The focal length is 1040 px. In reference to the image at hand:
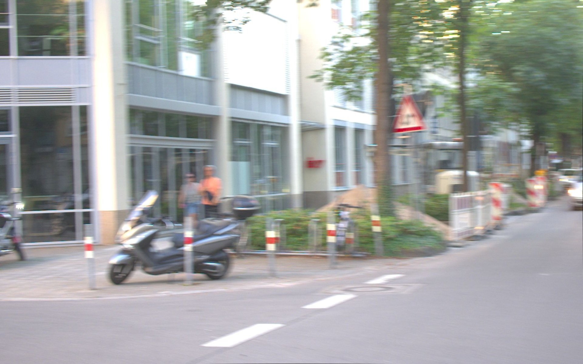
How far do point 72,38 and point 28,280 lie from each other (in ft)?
29.4

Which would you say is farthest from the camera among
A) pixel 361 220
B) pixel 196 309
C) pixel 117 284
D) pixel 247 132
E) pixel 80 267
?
pixel 247 132

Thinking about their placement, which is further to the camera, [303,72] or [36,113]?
[303,72]

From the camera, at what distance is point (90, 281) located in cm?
1589

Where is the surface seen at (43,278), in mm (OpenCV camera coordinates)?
(-3872, 1565, 16367)

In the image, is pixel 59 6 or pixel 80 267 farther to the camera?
pixel 59 6

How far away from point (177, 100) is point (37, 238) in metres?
5.06

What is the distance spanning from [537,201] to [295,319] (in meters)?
32.8

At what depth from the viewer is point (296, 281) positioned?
612 inches

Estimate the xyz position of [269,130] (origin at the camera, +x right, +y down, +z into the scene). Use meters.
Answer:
(-0.62, -1.47, 32.23)

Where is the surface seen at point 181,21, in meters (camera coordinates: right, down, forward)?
(-2.94, -4.26, 28.35)

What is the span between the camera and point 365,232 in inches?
761

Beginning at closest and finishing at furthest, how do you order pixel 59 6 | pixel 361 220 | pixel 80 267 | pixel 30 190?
pixel 80 267 → pixel 361 220 → pixel 30 190 → pixel 59 6

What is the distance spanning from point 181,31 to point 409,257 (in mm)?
12103

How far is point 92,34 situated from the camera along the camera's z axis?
27.6 meters

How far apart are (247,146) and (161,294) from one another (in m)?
19.9

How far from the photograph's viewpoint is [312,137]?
38700mm

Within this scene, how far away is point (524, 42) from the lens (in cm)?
4346

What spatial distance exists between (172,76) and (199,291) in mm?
11429

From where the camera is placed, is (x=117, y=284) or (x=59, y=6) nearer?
(x=117, y=284)

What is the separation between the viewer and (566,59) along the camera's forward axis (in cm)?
4244

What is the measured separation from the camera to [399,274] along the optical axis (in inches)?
624

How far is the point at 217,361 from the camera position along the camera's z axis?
27.2 ft
